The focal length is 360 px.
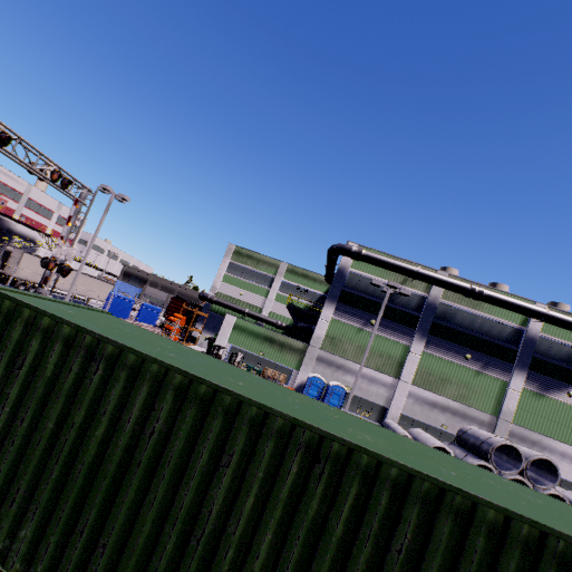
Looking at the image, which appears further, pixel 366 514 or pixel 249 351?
pixel 249 351

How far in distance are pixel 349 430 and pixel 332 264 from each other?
32.9 m

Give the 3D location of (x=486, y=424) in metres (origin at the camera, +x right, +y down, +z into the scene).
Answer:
(16.06, 11.23, 29.02)

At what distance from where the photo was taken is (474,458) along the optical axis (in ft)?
76.4

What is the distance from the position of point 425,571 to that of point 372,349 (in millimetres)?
29141

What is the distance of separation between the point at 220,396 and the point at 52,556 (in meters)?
2.07

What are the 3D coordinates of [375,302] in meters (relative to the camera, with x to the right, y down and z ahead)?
(7.73, 1.59, 31.72)

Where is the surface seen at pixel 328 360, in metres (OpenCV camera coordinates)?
(3.63, 6.61, 30.97)

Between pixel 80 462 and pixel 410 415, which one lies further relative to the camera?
pixel 410 415

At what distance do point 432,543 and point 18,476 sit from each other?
362cm

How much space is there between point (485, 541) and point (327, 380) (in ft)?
94.2

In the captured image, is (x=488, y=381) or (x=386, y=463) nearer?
(x=386, y=463)

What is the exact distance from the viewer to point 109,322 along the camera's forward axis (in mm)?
4500

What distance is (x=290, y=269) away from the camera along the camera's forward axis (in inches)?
1948

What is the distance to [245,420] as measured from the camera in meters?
3.00

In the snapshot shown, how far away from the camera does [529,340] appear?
98.2 ft

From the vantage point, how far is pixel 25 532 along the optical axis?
295cm

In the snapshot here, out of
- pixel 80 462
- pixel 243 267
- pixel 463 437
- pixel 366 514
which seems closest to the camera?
pixel 366 514

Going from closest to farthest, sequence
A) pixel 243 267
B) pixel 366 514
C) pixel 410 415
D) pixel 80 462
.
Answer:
pixel 366 514
pixel 80 462
pixel 410 415
pixel 243 267

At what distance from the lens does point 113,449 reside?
304cm

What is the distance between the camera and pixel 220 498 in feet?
9.52

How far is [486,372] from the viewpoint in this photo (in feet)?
97.9

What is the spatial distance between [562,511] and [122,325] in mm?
5550
